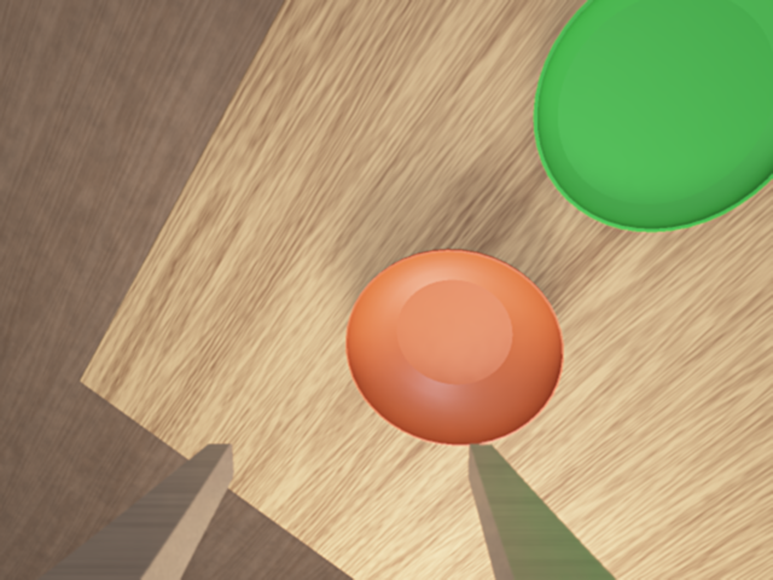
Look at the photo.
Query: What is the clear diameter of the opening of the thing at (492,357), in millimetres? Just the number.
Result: 140
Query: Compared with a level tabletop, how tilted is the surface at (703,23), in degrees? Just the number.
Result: 0
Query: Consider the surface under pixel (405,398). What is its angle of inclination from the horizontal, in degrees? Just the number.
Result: 41
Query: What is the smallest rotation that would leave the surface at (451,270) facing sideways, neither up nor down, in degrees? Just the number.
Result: 60
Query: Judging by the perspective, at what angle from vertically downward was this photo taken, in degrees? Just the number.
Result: 23
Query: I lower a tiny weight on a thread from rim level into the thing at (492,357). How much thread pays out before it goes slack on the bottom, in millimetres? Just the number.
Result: 33
